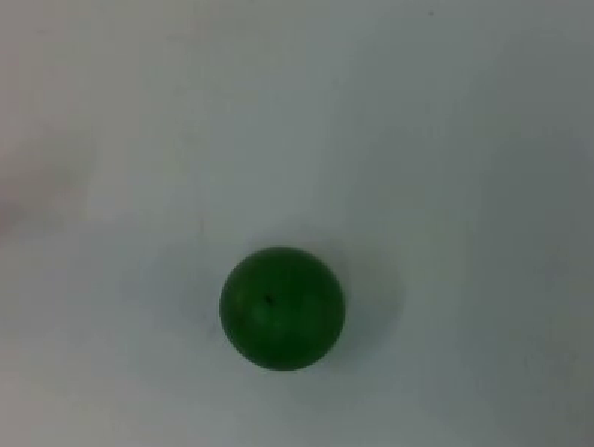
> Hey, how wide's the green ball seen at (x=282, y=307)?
4.4 centimetres.
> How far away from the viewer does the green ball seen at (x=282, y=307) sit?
31.2 centimetres.
